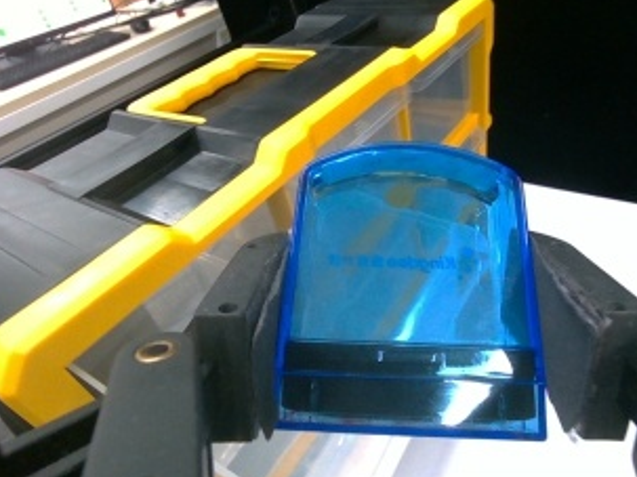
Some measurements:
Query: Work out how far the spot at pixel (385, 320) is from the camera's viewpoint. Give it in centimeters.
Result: approx. 8.3 centimeters
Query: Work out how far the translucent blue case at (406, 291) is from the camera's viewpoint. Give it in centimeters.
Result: approx. 8.5 centimeters
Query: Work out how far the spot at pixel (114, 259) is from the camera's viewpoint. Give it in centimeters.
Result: approx. 17.0 centimeters
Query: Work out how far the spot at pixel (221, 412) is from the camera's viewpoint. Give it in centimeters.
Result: approx. 7.3 centimeters
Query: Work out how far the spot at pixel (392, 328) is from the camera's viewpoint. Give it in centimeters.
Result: approx. 8.2 centimeters
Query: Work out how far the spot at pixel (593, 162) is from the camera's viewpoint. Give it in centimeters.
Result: approx. 81.7 centimeters
